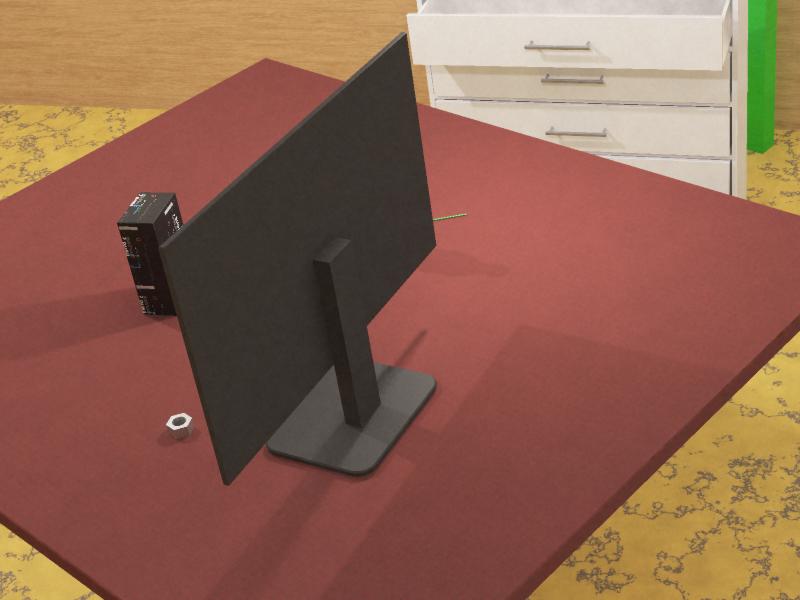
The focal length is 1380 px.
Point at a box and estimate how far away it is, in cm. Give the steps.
Position in the image: (143, 243)
Edges: (150, 192), (150, 314)
Span in pixels = 314 - 192 = 122 px
Real span: about 19.4 cm
Distance = focal length * real span / span in pixels = 1380 * 19.4 / 122 = 219.4 cm
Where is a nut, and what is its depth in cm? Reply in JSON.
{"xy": [180, 425], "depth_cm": 194.5}
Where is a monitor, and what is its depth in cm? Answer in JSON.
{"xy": [310, 281], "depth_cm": 174.0}
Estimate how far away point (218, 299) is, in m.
1.570
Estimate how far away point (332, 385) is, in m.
1.960
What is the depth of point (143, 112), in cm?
490.5
